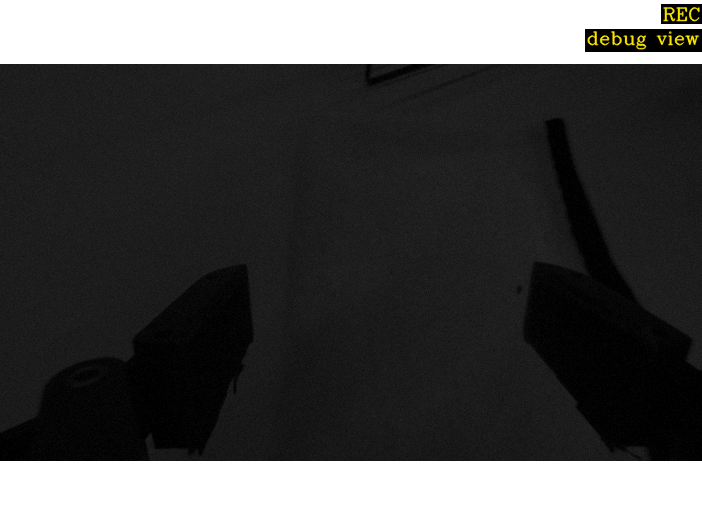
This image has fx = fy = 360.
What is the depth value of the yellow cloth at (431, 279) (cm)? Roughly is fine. 18 centimeters.
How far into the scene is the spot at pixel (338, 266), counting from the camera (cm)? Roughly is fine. 17 centimeters.
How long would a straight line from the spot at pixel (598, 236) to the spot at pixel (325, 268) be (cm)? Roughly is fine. 16 centimeters.
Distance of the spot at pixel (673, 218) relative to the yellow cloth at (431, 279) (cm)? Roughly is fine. 17 centimeters.
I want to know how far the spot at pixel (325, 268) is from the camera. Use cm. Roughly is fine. 17 centimeters.
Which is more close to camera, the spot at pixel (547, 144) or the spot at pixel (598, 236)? The spot at pixel (598, 236).
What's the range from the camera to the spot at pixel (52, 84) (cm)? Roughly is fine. 22 centimeters.
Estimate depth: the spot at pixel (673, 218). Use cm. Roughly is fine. 22 centimeters.
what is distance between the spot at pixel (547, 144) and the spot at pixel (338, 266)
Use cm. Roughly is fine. 17 centimeters.
